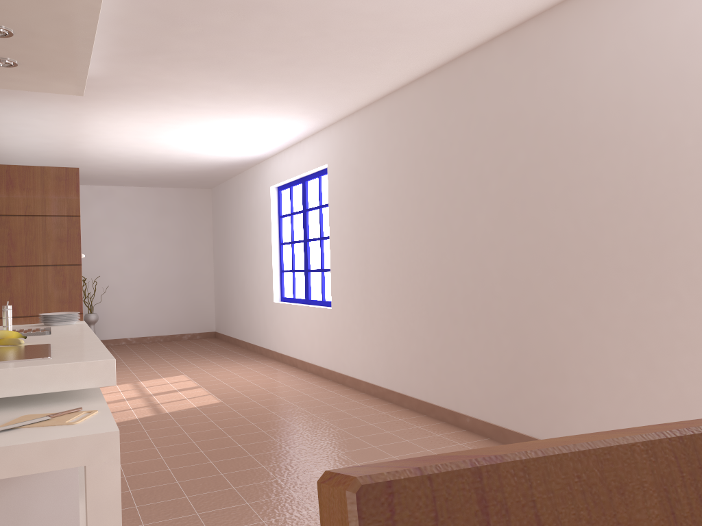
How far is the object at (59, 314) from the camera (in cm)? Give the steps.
Edges: (39, 314), (79, 314)
Actual size ~ 26.4 cm
Apparent size = 79 - 39 = 40 px
Focal length ~ 610 px
Depth = focal length * actual size / apparent size = 610 * 26.4 / 40 = 402.6 cm
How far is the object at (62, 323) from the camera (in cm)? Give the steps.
Edges: (40, 323), (77, 322)
Actual size ~ 24.5 cm
Apparent size = sqrt((77 - 40)**2 + (323 - 322)**2) = 37 px
Depth = focal length * actual size / apparent size = 610 * 24.5 / 37 = 403.9 cm
